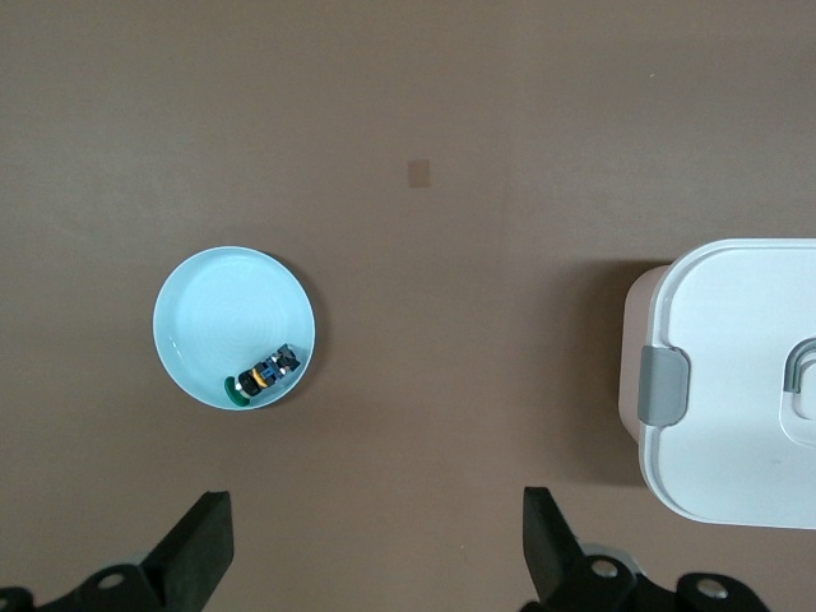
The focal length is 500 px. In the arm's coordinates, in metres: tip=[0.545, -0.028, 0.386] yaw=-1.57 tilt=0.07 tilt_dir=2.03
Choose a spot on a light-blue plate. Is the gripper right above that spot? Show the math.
Light-blue plate: at (231, 305)
Going straight down, the gripper lands at: (423, 326)
Offset right in the picture ≈ -0.218 m
Offset up in the picture ≈ 0.027 m
Picture right, in the arm's axes = (cos(yaw), sin(yaw)) = (cos(-1.57), sin(-1.57)) = (0.001, -1.000)
Picture up, in the arm's axes = (-sin(yaw), cos(yaw)) = (1.000, 0.001)
Move = offset right * picture right + offset up * picture up = -0.218 * (0.001, -1.000) + 0.027 * (1.000, 0.001) = (0.027, 0.218) m
New position = tip + move = (0.545, -0.028) + (0.027, 0.218) = (0.572, 0.190) m
Length of the move = sqrt(0.027^2 + 0.218^2) = 0.220 m
Lined up (within 0.02 m)? 0.220 >= 0.02, so no
